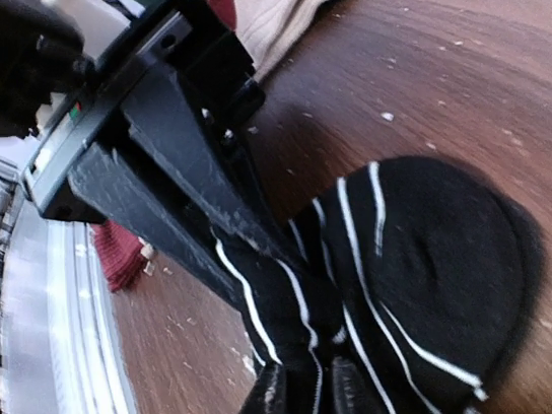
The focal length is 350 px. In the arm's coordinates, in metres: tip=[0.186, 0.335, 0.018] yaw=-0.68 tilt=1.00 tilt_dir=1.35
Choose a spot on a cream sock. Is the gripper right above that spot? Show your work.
Cream sock: pixel (276, 55)
Where the gripper would land: (310, 375)
Offset right in the picture ≈ -0.023 m
Offset up in the picture ≈ 0.149 m
Picture right, in the arm's axes = (cos(yaw), sin(yaw)) = (cos(-0.68), sin(-0.68)) = (0.778, -0.629)
Picture up, in the arm's axes = (-sin(yaw), cos(yaw)) = (0.629, 0.778)
Move = offset right × picture right + offset up × picture up = -0.023 × (0.778, -0.629) + 0.149 × (0.629, 0.778) = (0.076, 0.130) m
Target = tip + move = (0.186, 0.335) + (0.076, 0.130) = (0.262, 0.465) m
Length of the move = √(0.076² + 0.130²) = 0.151 m
Lined up (within 0.02 m)? 0.151 ≥ 0.02, so no
